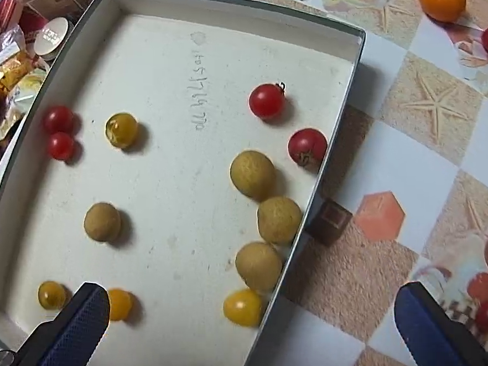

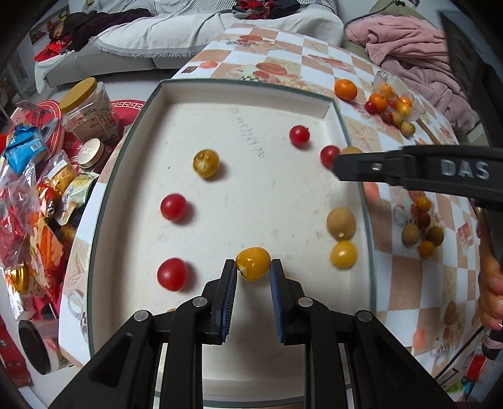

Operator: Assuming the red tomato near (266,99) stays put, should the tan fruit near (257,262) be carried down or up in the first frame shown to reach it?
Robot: Up
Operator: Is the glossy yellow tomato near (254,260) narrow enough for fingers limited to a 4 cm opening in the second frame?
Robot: Yep
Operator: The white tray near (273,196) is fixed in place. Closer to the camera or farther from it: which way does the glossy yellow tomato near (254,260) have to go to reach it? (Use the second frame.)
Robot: Farther
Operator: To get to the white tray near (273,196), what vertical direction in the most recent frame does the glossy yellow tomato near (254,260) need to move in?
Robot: Up
